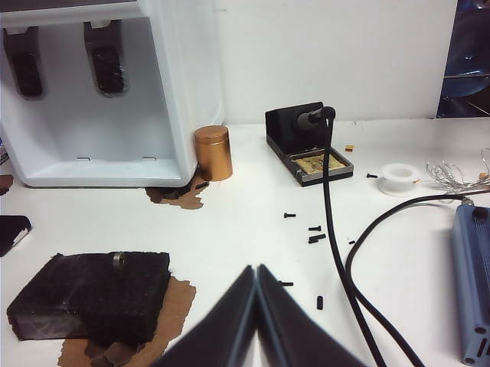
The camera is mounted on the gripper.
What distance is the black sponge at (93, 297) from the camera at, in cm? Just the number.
27.1
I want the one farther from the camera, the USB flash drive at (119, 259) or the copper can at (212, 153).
copper can
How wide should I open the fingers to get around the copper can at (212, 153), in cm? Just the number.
4.5
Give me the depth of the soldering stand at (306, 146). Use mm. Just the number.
515
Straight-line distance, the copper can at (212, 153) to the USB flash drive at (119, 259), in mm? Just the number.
203
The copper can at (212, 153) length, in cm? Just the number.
7.5
